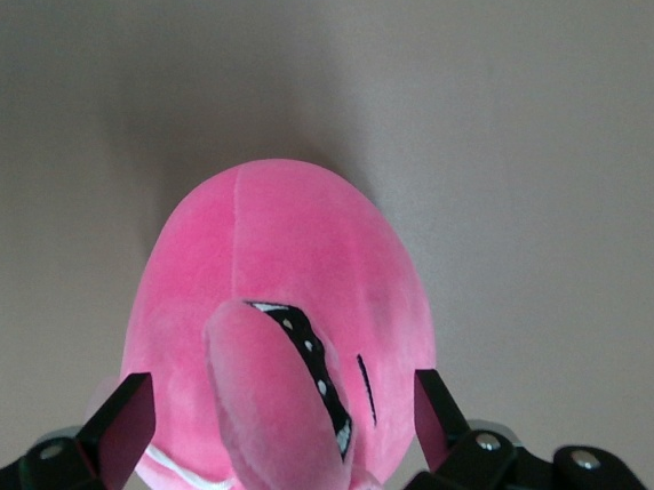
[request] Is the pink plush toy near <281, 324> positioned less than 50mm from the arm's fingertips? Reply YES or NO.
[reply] YES
